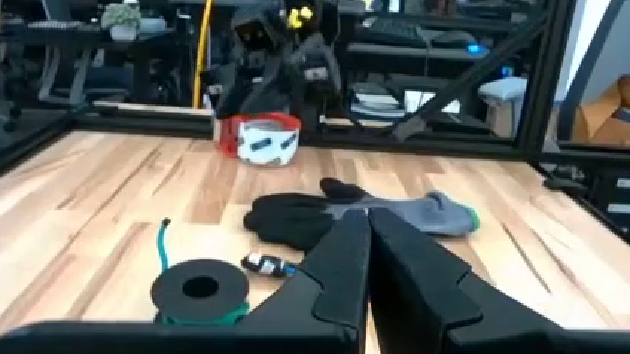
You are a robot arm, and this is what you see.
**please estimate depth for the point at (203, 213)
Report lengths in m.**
The camera is 0.526 metres from the point at (203, 213).

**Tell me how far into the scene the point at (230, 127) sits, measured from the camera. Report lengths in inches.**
Roughly 27.2 inches.

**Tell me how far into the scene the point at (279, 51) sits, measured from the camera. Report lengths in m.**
Roughly 0.562 metres from the viewpoint.

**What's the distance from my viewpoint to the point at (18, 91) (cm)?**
It's 320.6 centimetres away.

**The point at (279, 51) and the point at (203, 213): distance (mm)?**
~207 millimetres

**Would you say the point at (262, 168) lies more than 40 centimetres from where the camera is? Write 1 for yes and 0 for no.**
1

